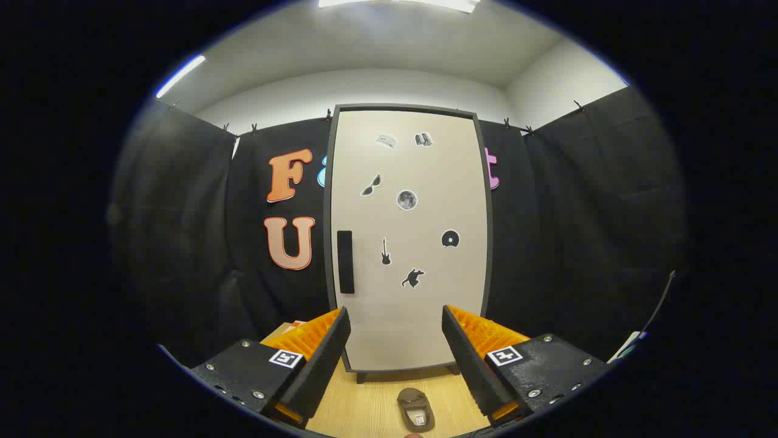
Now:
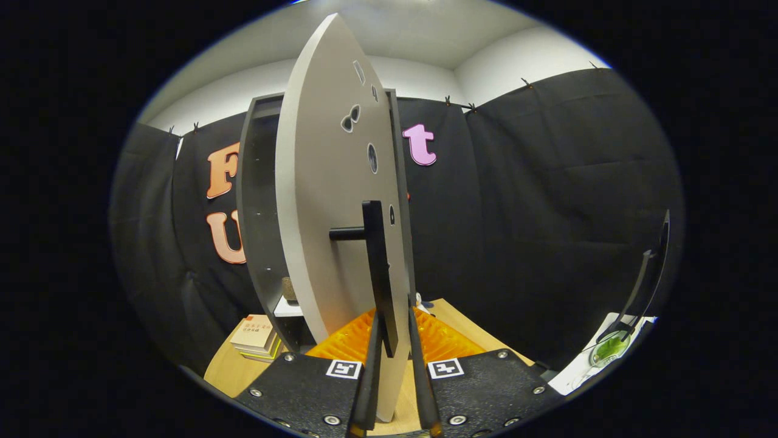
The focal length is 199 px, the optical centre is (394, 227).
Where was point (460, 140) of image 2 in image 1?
[520, 165]
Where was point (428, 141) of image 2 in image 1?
[491, 165]
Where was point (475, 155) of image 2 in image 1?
[533, 179]
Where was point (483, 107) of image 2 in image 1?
[540, 131]
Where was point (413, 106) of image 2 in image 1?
hidden
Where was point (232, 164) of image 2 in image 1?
[296, 171]
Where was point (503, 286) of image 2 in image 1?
[548, 311]
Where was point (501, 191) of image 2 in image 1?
[556, 217]
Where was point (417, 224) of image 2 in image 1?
hidden
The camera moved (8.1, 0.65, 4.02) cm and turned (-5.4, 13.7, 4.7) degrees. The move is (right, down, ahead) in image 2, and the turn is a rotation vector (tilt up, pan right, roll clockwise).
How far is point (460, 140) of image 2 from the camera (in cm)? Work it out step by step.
Match in image 1: (520, 165)
Lens distortion: too large to triangulate
Depth ≈ 98.9 cm
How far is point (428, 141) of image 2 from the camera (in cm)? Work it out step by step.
Match in image 1: (491, 165)
Lens distortion: too large to triangulate
Depth ≈ 94.9 cm
